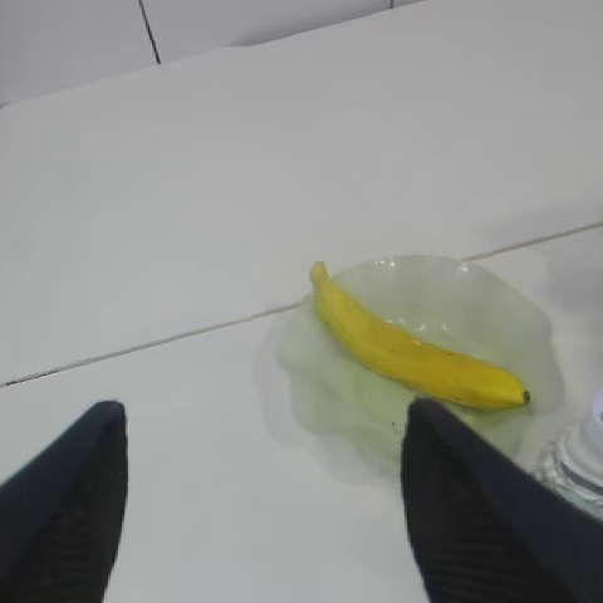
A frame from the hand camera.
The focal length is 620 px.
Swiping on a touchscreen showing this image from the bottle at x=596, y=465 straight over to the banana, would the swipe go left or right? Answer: left
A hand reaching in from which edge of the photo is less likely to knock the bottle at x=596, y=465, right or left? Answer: left
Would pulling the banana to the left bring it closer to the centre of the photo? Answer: yes
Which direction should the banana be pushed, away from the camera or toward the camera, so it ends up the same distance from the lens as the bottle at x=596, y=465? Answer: toward the camera
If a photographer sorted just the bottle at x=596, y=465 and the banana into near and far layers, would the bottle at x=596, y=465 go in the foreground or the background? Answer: the foreground
